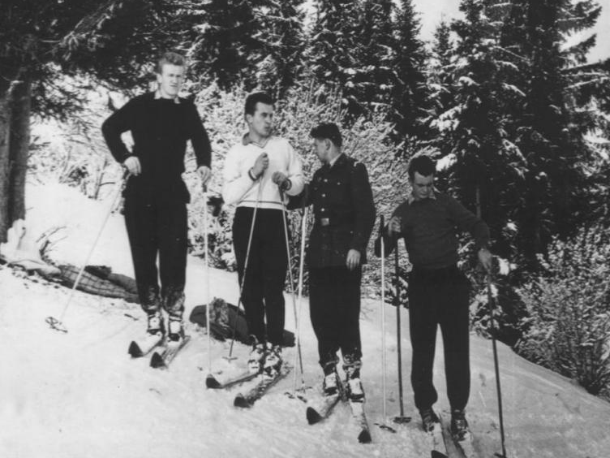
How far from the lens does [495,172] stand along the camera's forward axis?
35.1 ft

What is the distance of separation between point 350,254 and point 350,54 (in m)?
5.52

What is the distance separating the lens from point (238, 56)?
17.4 feet

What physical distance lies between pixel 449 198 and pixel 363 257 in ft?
2.27

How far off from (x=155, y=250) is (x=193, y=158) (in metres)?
3.81

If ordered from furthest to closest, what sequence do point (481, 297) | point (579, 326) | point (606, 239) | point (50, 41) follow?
point (481, 297) > point (606, 239) > point (579, 326) > point (50, 41)

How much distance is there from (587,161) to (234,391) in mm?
11252

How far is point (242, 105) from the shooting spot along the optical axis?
282 inches

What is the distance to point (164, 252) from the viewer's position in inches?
132

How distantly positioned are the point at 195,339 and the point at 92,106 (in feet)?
8.44

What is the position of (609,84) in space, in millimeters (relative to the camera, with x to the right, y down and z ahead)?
(6554, -3115, 11280)

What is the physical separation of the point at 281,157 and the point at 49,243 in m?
2.33

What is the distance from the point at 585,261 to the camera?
6.95 m

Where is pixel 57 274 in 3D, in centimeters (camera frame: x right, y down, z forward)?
(-186, 34, 395)

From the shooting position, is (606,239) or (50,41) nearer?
(50,41)

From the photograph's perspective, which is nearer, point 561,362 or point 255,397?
point 255,397

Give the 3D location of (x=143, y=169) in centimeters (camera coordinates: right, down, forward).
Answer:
(-102, -38, 333)

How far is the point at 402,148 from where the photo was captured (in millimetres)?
10245

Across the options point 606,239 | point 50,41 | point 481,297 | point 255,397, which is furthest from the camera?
point 481,297

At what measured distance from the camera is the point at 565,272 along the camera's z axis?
715 centimetres

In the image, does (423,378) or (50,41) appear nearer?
(423,378)

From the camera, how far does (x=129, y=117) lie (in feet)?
11.1

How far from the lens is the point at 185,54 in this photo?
15.0 feet
